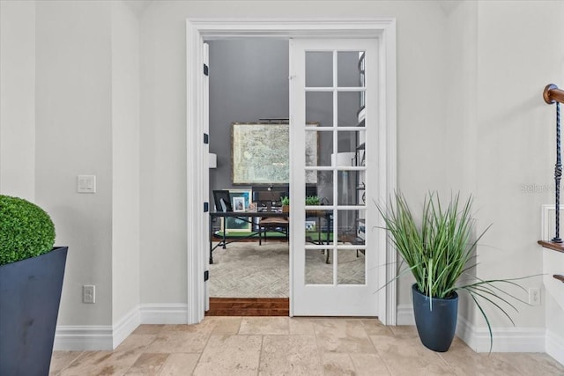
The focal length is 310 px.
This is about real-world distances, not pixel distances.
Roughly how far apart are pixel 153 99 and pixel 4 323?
5.45 feet

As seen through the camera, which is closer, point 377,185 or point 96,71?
point 96,71

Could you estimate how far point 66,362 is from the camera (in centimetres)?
191

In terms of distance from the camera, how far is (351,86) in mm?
2520

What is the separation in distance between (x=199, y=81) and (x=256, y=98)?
160 inches

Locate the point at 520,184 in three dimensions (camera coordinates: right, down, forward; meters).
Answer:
(1.55, -0.02, 2.03)

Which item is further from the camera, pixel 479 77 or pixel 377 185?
pixel 377 185

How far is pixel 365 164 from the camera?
2.52 meters

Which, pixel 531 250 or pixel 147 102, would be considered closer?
pixel 531 250

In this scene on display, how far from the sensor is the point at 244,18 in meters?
2.39

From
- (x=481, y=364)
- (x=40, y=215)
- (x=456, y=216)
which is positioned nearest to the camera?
(x=40, y=215)

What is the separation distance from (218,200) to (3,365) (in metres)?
3.67

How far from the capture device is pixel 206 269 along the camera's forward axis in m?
2.62

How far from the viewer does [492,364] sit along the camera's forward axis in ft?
6.18

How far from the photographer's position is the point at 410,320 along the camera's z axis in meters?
2.40

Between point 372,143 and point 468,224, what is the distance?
2.93 feet

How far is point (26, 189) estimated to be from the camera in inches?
79.1

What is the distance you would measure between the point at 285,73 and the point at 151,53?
4382 mm

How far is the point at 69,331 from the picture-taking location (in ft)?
6.79

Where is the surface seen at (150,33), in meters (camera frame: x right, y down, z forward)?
(-1.01, -1.19, 2.40)

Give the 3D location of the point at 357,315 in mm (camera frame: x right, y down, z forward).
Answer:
(605, 1026, 2514)

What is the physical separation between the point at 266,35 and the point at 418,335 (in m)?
2.51

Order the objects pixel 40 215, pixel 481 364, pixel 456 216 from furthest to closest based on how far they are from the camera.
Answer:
pixel 456 216
pixel 481 364
pixel 40 215
